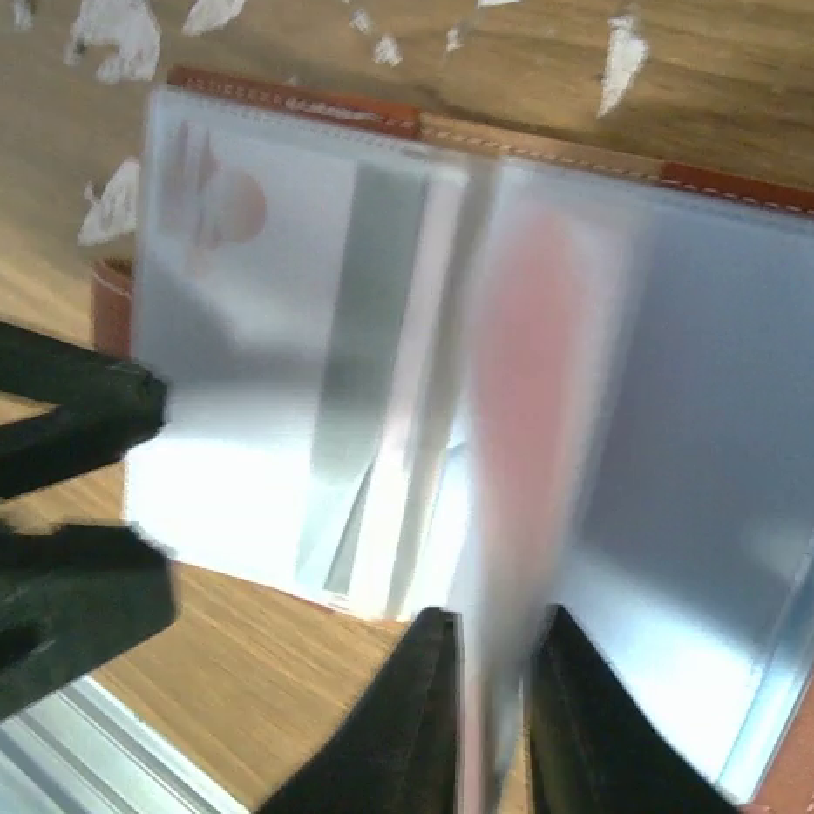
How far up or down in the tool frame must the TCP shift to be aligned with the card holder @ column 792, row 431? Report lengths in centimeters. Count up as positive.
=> 2.5
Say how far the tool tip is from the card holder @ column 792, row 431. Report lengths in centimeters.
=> 5.2
